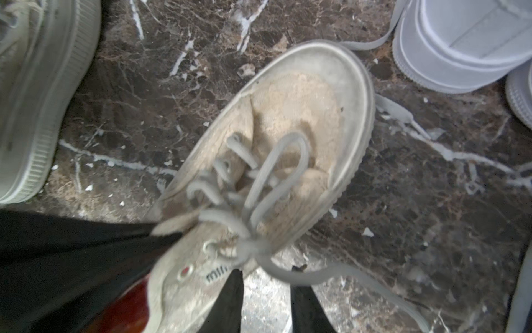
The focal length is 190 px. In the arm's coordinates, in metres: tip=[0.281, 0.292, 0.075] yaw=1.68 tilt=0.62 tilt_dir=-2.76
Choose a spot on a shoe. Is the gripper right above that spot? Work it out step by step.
Shoe: pixel (48, 30)
Going straight down, the gripper lands at: (278, 246)
Offset right in the picture ≈ -0.203 m
Offset up in the picture ≈ 0.177 m
Picture right, in the arm's axes = (cos(yaw), sin(yaw)) = (cos(1.68), sin(1.68)) = (-0.109, 0.994)
Picture up, in the arm's axes = (-sin(yaw), cos(yaw)) = (-0.994, -0.109)
Move = offset right × picture right + offset up × picture up = -0.203 × (-0.109, 0.994) + 0.177 × (-0.994, -0.109) = (-0.154, -0.221) m
Target = tip + move = (0.281, 0.292) + (-0.154, -0.221) = (0.127, 0.071) m
Length of the move = √((-0.154)² + (-0.221)²) = 0.269 m
Lined up (within 0.02 m)? 0.269 ≥ 0.02, so no
